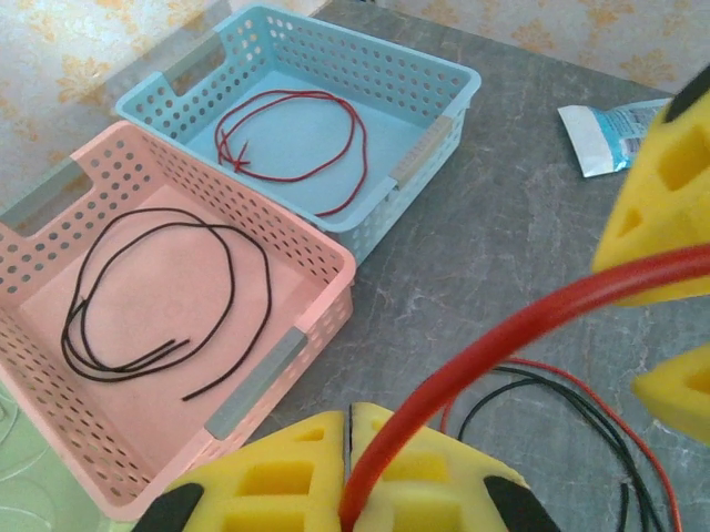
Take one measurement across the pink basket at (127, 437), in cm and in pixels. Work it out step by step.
Physical size ≈ 21.2 cm
Opposite edges: (26, 413), (269, 201)
Apparent size = √((269 - 26)² + (413 - 201)²) = 322 px
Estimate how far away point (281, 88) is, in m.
0.533
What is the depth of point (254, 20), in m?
0.498
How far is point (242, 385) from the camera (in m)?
0.263
